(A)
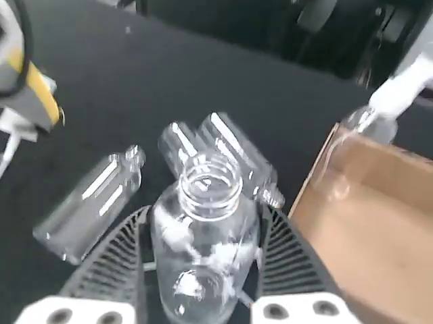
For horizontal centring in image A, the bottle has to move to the right.
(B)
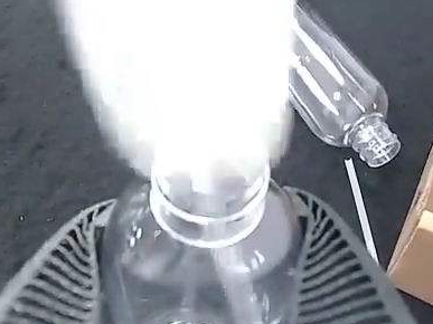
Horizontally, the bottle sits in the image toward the right.
